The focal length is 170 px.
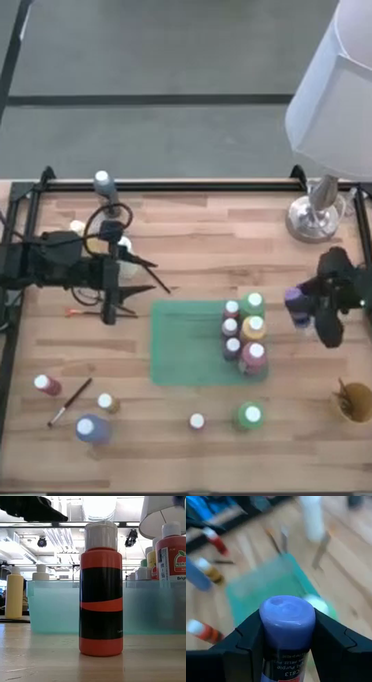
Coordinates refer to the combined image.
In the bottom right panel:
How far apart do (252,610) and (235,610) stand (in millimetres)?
51

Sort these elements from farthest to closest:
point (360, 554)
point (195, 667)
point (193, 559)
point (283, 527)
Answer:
point (193, 559) → point (283, 527) → point (360, 554) → point (195, 667)

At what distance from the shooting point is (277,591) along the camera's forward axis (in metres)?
0.448

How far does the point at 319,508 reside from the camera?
16.65 inches

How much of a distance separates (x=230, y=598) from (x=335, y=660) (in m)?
0.395

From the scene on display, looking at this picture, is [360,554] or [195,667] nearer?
[195,667]

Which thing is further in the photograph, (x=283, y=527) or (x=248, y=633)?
(x=283, y=527)

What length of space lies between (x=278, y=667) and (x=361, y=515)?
0.552 meters

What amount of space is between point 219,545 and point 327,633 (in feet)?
1.853

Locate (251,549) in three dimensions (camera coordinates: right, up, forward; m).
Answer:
(-0.095, 0.138, 0.575)

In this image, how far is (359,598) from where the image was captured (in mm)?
375

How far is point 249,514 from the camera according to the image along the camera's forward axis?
656 mm

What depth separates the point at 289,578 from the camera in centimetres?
45.9

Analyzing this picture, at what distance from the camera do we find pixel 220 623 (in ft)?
1.460

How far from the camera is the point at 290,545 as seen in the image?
20.81 inches

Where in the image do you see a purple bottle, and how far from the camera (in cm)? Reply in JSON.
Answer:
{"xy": [286, 631], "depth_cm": 8.1}

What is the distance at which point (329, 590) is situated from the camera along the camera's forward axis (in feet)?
1.328

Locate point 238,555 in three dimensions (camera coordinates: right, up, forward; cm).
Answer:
(-14.1, 11.8, 57.9)
